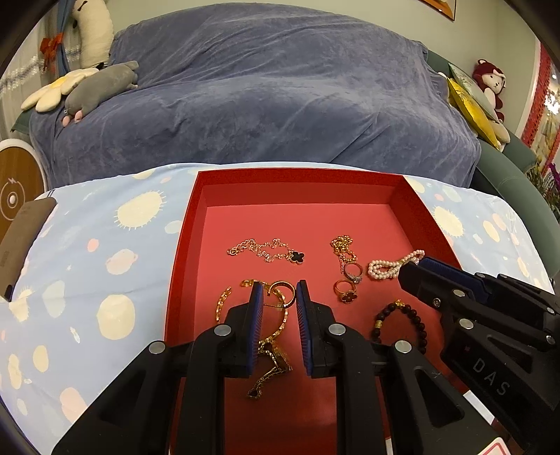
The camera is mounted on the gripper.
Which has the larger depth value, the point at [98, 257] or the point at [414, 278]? The point at [98, 257]
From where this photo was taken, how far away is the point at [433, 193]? Approx. 31.6 centimeters
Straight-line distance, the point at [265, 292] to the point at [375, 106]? Approx. 81.9 centimeters
